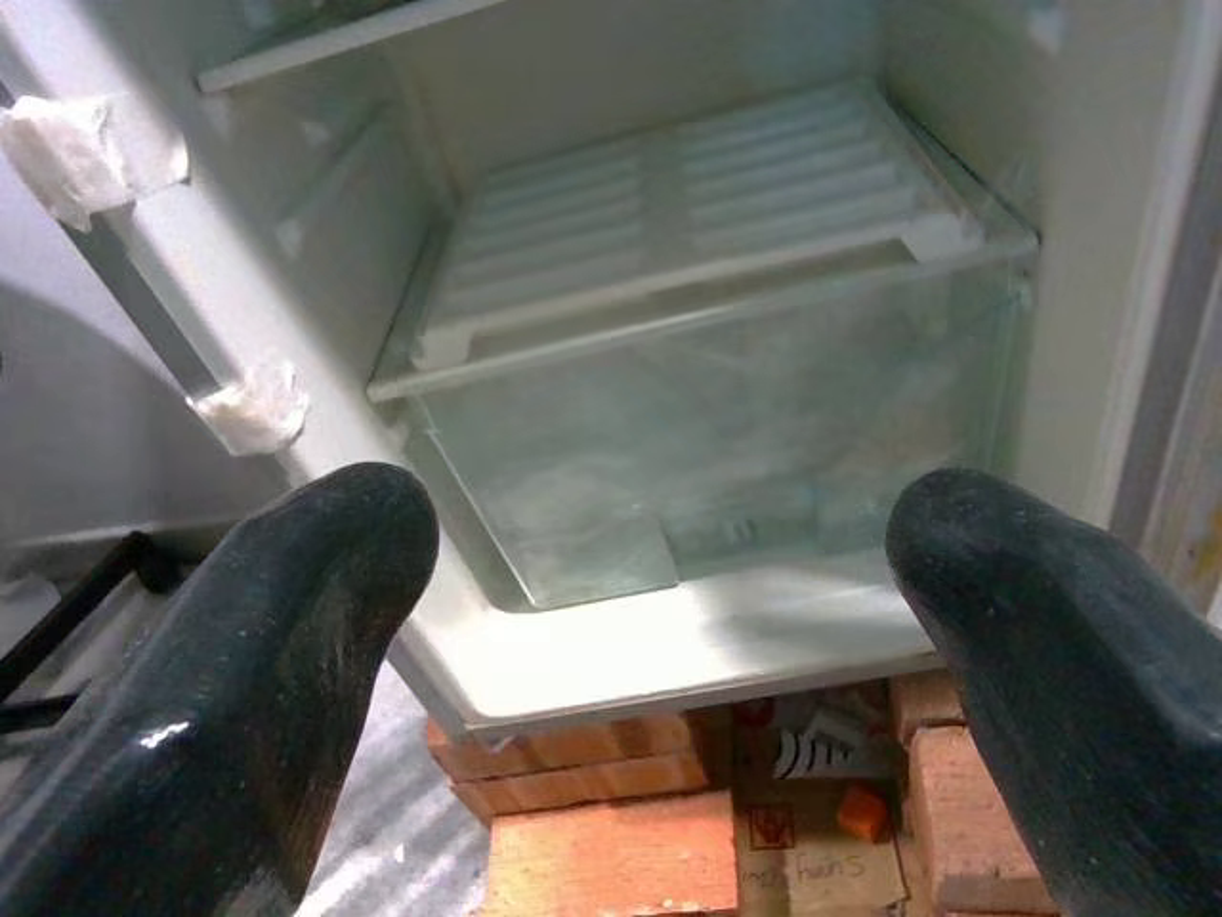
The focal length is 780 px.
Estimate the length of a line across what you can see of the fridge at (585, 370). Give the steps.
True span: about 44.3 cm
Edge pixels: (170, 370), (1167, 370)
Span in the image = 1167 - 170 = 997 px
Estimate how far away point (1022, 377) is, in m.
0.46
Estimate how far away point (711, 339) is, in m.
0.44
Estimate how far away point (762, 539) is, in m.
0.56
